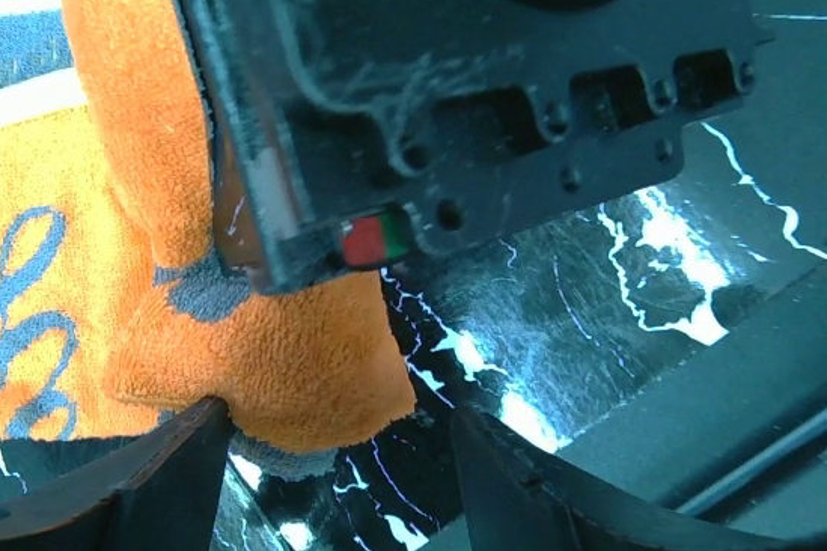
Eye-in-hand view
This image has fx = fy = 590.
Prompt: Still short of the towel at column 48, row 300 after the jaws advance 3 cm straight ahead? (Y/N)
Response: Y

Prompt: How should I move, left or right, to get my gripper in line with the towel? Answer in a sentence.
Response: For the towel, it's left.

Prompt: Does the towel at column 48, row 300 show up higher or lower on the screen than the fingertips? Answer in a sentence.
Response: In the image, the towel at column 48, row 300 appears higher than the fingertips.

